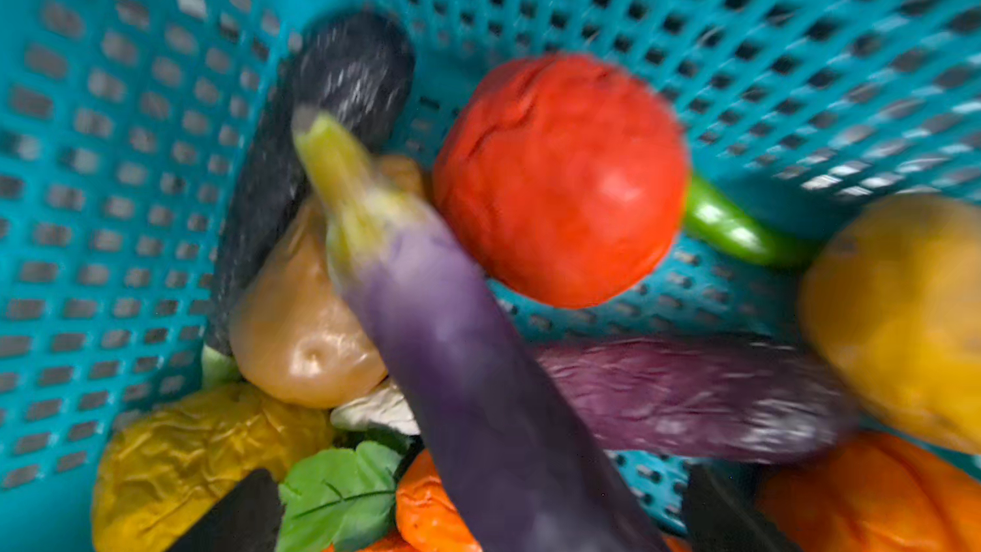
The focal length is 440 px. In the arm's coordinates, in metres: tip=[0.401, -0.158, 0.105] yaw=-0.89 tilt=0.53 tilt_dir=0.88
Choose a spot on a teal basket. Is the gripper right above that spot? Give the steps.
Teal basket: at (81, 134)
Going straight down, the gripper lands at: (479, 493)
Error right in the picture ≈ -0.112 m
Error up in the picture ≈ 0.081 m
Picture right, in the arm's axes = (cos(yaw), sin(yaw)) = (cos(-0.89), sin(-0.89)) = (0.629, -0.777)
Picture up, in the arm's axes = (-sin(yaw), cos(yaw)) = (0.777, 0.629)
Move = error right · picture right + error up · picture up = -0.112 · (0.629, -0.777) + 0.081 · (0.777, 0.629) = (-0.008, 0.138) m
Target = tip + move = (0.401, -0.158) + (-0.008, 0.138) = (0.393, -0.020) m
Distance to move = √((-0.008)² + 0.138²) = 0.138 m
Lined up (within 0.02 m)? 0.138 ≥ 0.02, so no
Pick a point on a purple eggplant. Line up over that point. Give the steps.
Purple eggplant: at (473, 379)
Going straight down, the gripper lands at: (479, 493)
Error right in the picture ≈ -0.002 m
Error up in the picture ≈ 0.023 m
Picture right, in the arm's axes = (cos(yaw), sin(yaw)) = (cos(-0.89), sin(-0.89)) = (0.629, -0.777)
Picture up, in the arm's axes = (-sin(yaw), cos(yaw)) = (0.777, 0.629)
Move = error right · picture right + error up · picture up = -0.002 · (0.629, -0.777) + 0.023 · (0.777, 0.629) = (0.017, 0.016) m
Target = tip + move = (0.401, -0.158) + (0.017, 0.016) = (0.418, -0.142) m
Distance to move = √(0.017² + 0.016²) = 0.023 m
Lined up before moving (within 0.02 m)? 0.023 ≥ 0.02, so no
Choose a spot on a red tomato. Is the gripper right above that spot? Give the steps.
Red tomato: at (561, 181)
Going straight down, the gripper lands at: (479, 493)
Error right in the picture ≈ 0.019 m
Error up in the picture ≈ 0.067 m
Picture right, in the arm's axes = (cos(yaw), sin(yaw)) = (cos(-0.89), sin(-0.89)) = (0.629, -0.777)
Picture up, in the arm's axes = (-sin(yaw), cos(yaw)) = (0.777, 0.629)
Move = error right · picture right + error up · picture up = 0.019 · (0.629, -0.777) + 0.067 · (0.777, 0.629) = (0.064, 0.027) m
Target = tip + move = (0.401, -0.158) + (0.064, 0.027) = (0.465, -0.131) m
Distance to move = √(0.064² + 0.027²) = 0.069 m
Lined up (within 0.02 m)? 0.069 ≥ 0.02, so no
